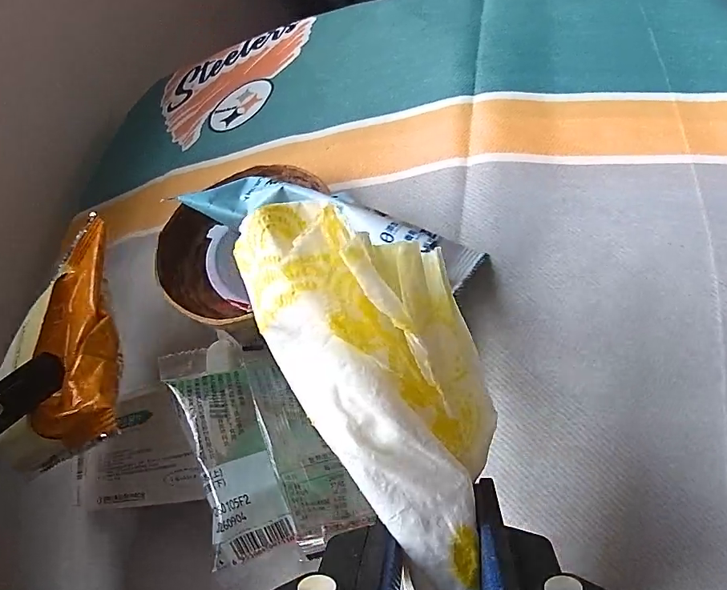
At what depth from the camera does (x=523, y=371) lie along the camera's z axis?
19.0 centimetres

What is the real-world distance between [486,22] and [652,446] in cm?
30.0

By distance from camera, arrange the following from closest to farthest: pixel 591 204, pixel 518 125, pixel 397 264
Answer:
pixel 397 264
pixel 591 204
pixel 518 125

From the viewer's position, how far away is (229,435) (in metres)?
0.180

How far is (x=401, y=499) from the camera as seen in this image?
3.55 inches

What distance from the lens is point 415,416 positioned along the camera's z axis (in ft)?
0.315

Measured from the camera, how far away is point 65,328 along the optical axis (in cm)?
20.3

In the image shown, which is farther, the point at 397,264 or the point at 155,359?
the point at 155,359

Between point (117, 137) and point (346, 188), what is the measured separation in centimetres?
34.7

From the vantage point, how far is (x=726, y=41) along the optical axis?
22.7 cm

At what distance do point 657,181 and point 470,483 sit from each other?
18.9 cm

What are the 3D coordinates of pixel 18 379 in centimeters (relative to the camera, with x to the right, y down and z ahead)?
(-15.1, 2.9, 17.3)

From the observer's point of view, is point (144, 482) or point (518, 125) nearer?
point (144, 482)

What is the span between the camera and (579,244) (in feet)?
0.674

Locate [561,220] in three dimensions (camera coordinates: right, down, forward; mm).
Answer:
(90, -37, 215)

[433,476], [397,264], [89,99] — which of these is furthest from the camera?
[89,99]

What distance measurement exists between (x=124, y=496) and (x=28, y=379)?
8.7 cm

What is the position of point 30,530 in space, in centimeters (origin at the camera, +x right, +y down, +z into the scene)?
(-26.2, 16.0, 27.9)

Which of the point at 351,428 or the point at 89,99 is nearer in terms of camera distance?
the point at 351,428

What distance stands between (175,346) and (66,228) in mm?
318

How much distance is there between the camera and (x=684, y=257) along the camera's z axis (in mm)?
182

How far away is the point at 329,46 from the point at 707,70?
279 millimetres

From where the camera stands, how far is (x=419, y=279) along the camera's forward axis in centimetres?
11.6
